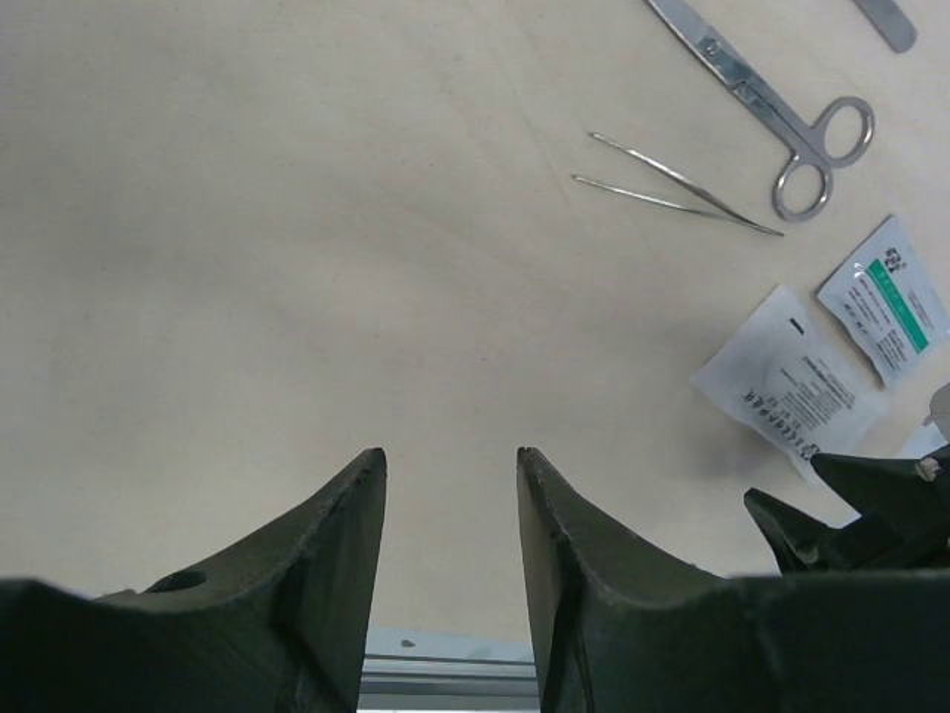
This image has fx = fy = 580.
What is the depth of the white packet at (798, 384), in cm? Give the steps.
Actual span ≈ 5.5 cm
Edges: (755, 430), (832, 349)
Span in pixels = √((832 − 755)² + (430 − 349)²) = 112 px
Distance = focal length × actual span ÷ span in pixels = 580 × 5.5 ÷ 112 = 28.5 cm
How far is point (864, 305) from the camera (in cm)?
27.9
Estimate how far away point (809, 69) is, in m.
0.224
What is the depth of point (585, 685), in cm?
6.2
